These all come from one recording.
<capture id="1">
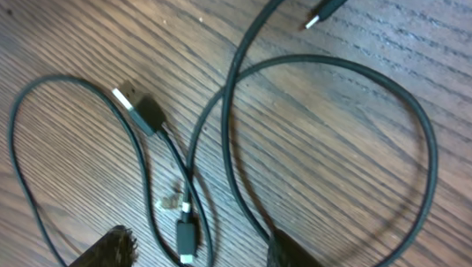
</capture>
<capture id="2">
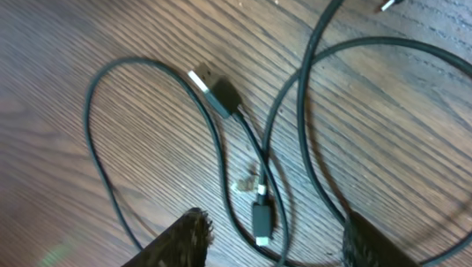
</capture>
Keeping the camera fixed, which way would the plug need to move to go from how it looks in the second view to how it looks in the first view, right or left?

Left

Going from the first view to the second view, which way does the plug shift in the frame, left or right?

Right

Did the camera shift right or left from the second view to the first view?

Right

